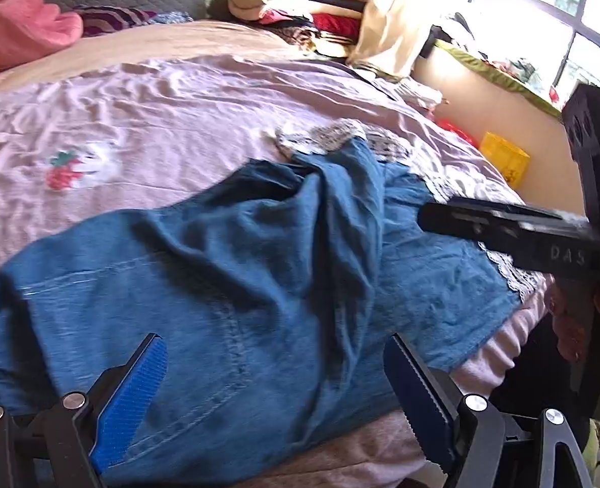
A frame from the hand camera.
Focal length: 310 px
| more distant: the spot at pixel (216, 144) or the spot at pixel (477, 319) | The spot at pixel (216, 144) |
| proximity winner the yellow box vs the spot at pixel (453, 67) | The yellow box |
